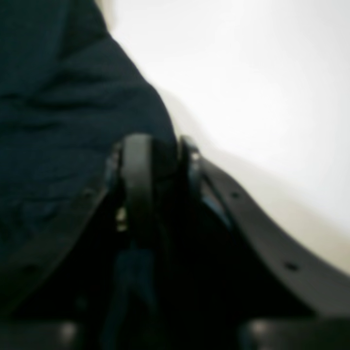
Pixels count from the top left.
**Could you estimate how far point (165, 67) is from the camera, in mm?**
133 mm or so.

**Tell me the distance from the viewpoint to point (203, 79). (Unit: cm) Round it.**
It's roughly 13 cm from the lens.

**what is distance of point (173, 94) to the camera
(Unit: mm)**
129 mm.

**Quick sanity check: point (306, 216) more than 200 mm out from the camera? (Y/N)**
N

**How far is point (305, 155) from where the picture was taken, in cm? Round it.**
The camera is 11 cm from point (305, 155).

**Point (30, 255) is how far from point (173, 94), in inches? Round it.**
Around 4 in.

